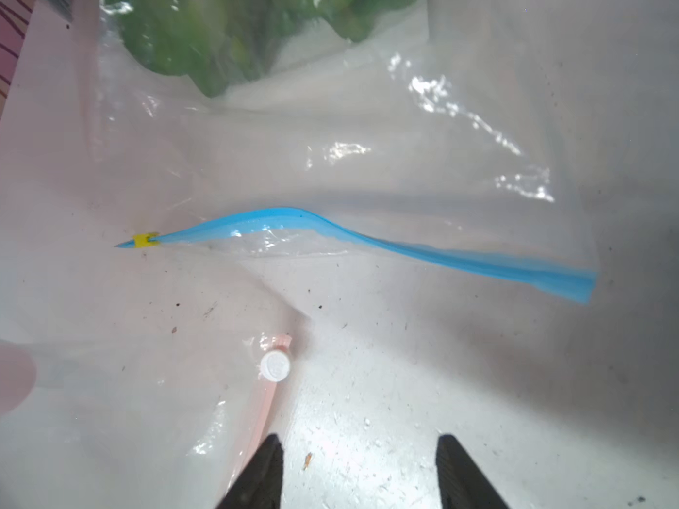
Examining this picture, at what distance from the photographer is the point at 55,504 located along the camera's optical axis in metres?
0.259

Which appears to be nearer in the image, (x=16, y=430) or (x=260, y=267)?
(x=260, y=267)

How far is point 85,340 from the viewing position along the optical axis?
27.0cm

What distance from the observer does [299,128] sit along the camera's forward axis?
0.205 m

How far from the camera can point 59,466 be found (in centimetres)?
26.3

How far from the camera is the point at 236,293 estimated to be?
0.211 m

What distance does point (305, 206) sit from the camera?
7.69 inches

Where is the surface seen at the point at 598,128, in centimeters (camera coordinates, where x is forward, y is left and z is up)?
(14.0, -11.6, 5.2)

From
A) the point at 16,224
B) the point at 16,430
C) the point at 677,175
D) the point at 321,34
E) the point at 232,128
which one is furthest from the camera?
the point at 16,224

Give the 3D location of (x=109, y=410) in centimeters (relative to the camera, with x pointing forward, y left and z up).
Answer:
(24.7, 16.9, -10.8)

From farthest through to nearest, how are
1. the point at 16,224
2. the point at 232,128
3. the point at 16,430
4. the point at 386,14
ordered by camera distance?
the point at 16,224
the point at 16,430
the point at 232,128
the point at 386,14

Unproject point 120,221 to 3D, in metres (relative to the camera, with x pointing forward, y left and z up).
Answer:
(0.270, 0.172, 0.024)

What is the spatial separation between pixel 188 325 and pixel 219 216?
0.234 feet

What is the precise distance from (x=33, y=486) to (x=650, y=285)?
0.434 meters

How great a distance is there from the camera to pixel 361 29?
0.192 m

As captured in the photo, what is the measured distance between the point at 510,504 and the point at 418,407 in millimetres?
53

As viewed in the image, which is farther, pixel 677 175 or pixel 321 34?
pixel 321 34

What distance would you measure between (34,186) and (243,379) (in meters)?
0.299

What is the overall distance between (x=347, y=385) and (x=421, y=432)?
0.043 m

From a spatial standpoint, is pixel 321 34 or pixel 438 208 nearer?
pixel 438 208

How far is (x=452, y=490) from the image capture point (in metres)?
0.082

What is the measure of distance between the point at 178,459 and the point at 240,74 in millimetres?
237

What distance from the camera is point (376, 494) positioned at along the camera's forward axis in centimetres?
16.0
